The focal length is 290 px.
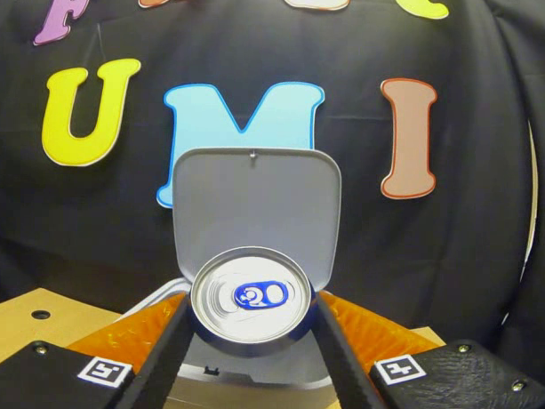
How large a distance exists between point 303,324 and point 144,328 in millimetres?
74

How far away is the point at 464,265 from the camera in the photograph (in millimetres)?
596

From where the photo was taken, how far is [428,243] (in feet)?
2.013

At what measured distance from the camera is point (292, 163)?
11.43 inches

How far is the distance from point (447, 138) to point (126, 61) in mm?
799

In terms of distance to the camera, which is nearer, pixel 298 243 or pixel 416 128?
pixel 298 243

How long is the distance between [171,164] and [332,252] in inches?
15.56

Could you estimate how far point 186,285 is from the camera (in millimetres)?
339

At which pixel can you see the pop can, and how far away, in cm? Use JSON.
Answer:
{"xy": [252, 298], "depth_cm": 13.1}

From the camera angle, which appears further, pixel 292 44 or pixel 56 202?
pixel 56 202

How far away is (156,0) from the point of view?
524 millimetres

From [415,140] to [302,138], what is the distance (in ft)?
0.858

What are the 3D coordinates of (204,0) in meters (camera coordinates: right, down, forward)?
(-0.161, -0.580, 0.522)

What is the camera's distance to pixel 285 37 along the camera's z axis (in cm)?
52.6

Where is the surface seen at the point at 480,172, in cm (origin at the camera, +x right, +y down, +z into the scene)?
(51.4, -7.2, 55.4)

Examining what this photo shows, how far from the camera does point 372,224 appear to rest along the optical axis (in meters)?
0.593

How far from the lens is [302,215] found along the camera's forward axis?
1.002 ft
